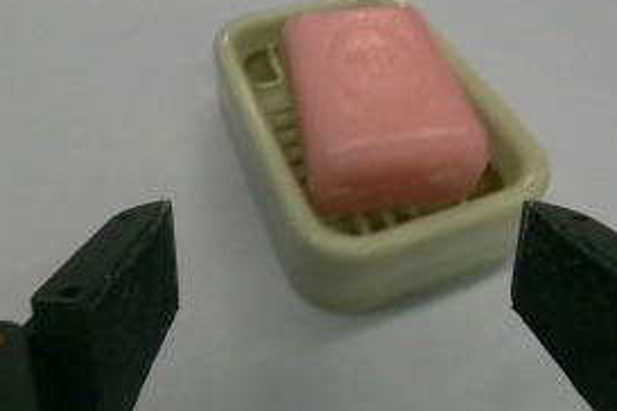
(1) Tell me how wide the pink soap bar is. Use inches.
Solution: 2.0 inches.
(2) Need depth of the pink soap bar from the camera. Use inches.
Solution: 5.7 inches.
